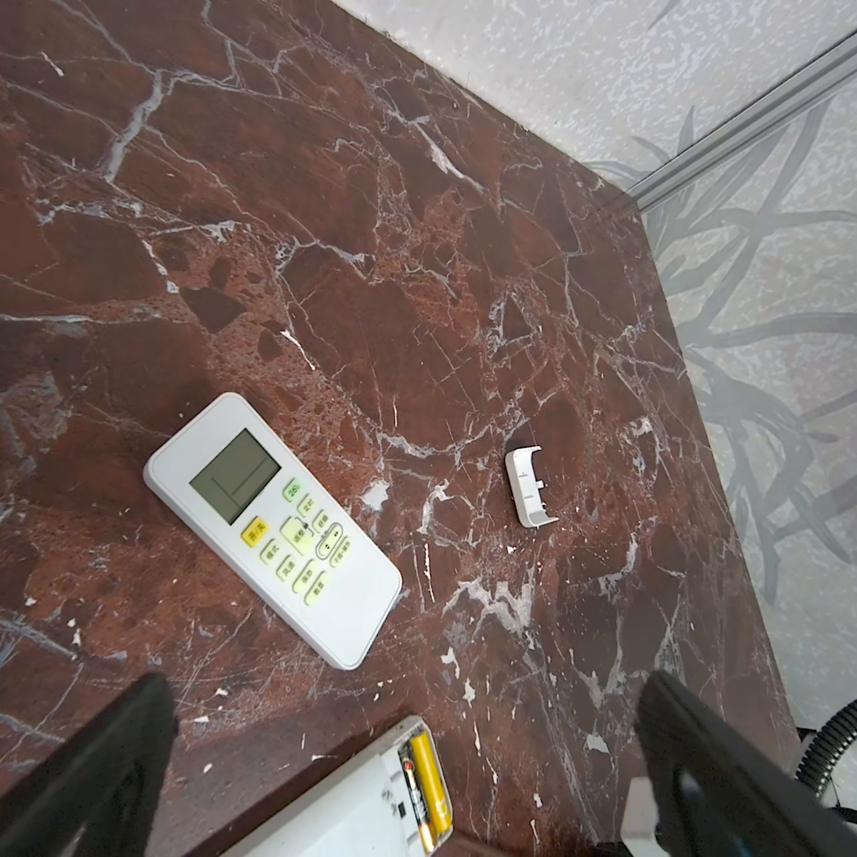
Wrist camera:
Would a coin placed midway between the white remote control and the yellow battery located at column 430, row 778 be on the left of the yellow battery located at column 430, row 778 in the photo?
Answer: yes
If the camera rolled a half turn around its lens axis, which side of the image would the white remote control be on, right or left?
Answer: right
